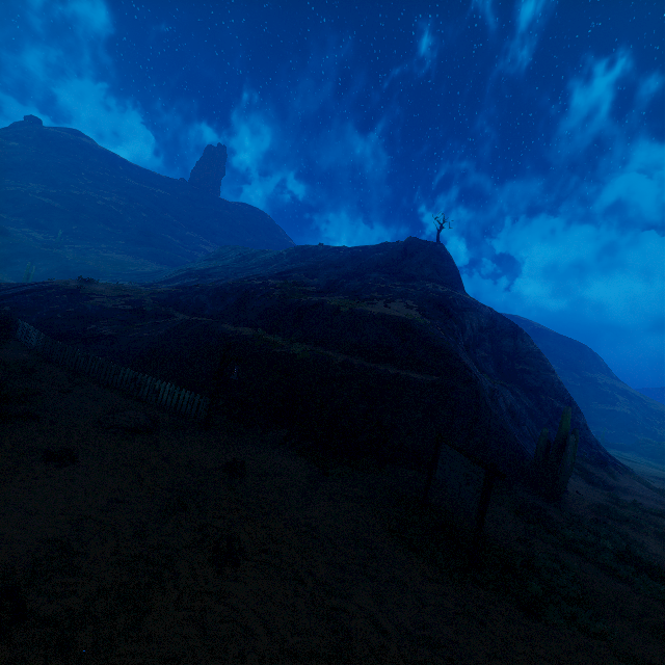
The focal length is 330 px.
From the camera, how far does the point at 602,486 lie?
21312 mm

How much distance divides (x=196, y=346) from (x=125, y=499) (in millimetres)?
11085

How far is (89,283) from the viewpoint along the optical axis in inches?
1198

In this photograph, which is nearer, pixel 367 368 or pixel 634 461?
pixel 367 368

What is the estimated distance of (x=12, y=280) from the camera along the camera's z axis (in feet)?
192

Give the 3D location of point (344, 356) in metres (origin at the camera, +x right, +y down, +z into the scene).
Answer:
(0.57, 1.17, 15.88)

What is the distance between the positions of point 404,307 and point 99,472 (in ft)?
68.2

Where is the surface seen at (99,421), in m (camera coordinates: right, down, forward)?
(-6.99, 2.66, 9.96)

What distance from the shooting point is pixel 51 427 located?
8.74 m

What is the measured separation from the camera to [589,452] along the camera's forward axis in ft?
86.8

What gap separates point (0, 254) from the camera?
6231 cm

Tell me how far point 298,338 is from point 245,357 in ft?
14.1

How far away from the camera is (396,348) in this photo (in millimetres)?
17812

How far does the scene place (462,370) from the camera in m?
16.9

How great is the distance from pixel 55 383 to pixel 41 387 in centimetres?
82

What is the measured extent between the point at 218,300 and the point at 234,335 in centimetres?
1310

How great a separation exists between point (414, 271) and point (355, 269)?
676 cm

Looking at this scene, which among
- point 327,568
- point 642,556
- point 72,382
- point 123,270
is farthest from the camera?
point 123,270

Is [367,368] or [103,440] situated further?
[367,368]

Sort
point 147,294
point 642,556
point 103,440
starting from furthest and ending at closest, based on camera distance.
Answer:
point 147,294 > point 642,556 > point 103,440

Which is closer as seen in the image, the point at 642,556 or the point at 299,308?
the point at 642,556

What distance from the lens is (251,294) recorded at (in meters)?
27.3

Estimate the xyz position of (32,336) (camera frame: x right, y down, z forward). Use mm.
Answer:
(-15425, 187, 17109)
